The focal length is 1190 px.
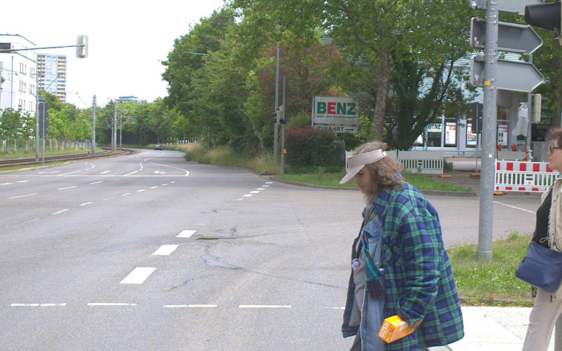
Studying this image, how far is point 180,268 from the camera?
1421 cm

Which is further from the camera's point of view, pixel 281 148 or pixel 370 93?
pixel 281 148

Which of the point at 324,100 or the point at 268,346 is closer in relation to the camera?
the point at 268,346

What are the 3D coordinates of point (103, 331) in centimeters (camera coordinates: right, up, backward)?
(-145, -127, -974)

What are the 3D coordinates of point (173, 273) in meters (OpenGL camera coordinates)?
(-1.24, -1.13, -13.74)

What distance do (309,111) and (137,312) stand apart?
45.6 meters

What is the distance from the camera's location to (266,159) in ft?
214

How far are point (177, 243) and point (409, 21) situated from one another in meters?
33.1

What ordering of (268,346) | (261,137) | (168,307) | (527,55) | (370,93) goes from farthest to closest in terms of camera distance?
(261,137), (370,93), (527,55), (168,307), (268,346)

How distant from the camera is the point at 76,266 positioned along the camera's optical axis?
1439 cm

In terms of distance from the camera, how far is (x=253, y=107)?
214ft

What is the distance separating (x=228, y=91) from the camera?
234 feet

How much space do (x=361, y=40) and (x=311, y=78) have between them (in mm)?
10709

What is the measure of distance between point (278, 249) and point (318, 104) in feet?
140

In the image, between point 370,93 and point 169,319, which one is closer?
point 169,319

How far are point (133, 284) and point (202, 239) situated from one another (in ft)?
18.8

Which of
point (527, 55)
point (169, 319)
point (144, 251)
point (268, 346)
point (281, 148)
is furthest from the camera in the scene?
point (281, 148)

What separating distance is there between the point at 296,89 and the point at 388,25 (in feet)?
23.7

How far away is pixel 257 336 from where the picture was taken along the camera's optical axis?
963 cm

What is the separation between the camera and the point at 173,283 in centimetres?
1279

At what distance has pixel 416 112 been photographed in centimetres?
5373

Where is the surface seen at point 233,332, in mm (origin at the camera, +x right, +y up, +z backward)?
(-390, -1282, -9796)

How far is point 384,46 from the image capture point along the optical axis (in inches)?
1832
